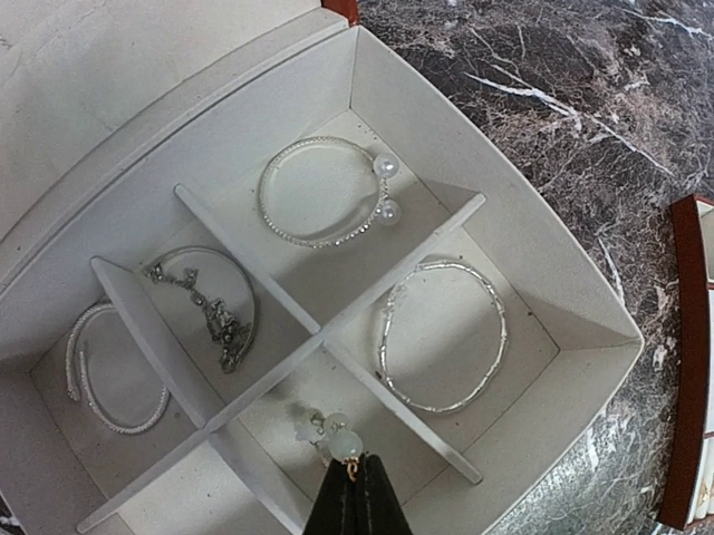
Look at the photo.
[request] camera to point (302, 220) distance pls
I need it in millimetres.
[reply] 170 mm.
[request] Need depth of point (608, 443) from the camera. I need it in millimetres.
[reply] It's about 160 mm away.
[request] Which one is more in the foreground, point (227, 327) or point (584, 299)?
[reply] Point (584, 299), by the look of it.
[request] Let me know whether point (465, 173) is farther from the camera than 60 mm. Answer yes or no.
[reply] yes
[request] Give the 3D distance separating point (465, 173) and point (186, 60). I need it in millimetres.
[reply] They're about 114 mm apart.
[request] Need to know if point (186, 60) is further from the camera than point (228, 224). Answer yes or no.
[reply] no
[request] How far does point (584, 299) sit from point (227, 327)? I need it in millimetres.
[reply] Close to 145 mm.
